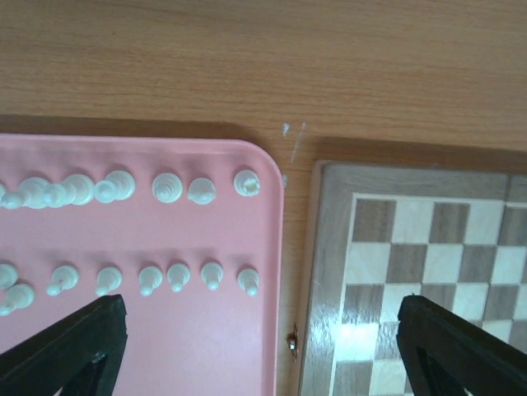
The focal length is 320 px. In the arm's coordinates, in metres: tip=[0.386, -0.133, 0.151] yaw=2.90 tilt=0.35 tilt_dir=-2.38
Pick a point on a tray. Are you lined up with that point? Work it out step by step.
Tray: at (200, 341)
Spot straight below the gripper: (226, 222)
Gap right in the image ≈ -0.021 m
Gap up in the image ≈ -0.091 m
Image right, in the arm's axes = (cos(yaw), sin(yaw)) = (cos(2.90), sin(2.90)) = (-0.971, 0.239)
Image up, in the arm's axes = (-sin(yaw), cos(yaw)) = (-0.239, -0.971)
Move = gap right * image right + gap up * image up = -0.021 * (-0.971, 0.239) + (-0.091) * (-0.239, -0.971) = (0.042, 0.083) m
Target = tip + move = (0.386, -0.133) + (0.042, 0.083) = (0.428, -0.050) m
Length of the move = sqrt(0.042^2 + 0.083^2) = 0.093 m
Lined up (within 0.02 m)? 0.093 >= 0.02, so no
